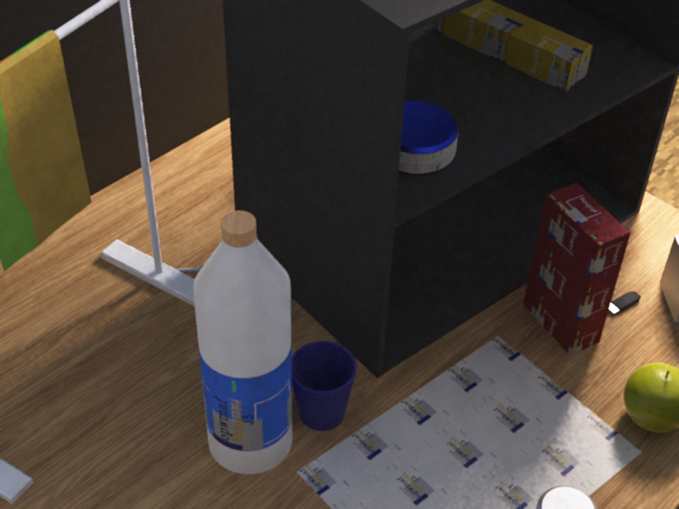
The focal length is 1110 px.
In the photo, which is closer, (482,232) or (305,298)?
(305,298)

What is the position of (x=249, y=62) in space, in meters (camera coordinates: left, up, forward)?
(0.092, 0.198, 1.142)

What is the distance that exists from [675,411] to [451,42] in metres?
0.49

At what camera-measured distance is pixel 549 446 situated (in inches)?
45.97

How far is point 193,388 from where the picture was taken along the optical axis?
1212 millimetres

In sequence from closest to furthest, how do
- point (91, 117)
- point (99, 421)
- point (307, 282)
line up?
point (99, 421), point (307, 282), point (91, 117)

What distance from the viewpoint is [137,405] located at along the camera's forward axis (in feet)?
3.92

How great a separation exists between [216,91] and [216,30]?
93mm

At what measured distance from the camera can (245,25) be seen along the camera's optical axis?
1.11 meters

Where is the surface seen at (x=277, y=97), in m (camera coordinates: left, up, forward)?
(0.064, 0.160, 1.130)

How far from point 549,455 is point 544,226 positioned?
0.25 metres

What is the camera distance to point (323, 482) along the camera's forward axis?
1129 mm

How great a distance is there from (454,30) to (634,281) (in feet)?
1.23

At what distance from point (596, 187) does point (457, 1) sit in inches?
22.81

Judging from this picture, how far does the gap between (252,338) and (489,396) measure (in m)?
0.34

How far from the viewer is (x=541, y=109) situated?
1.21m

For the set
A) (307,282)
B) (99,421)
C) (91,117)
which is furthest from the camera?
(91,117)

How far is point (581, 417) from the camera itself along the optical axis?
1196mm

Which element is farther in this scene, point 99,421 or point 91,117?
point 91,117

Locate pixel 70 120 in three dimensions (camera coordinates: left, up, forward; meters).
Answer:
(0.256, 0.128, 1.052)

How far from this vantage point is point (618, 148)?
140.5cm

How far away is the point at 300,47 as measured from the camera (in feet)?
3.45
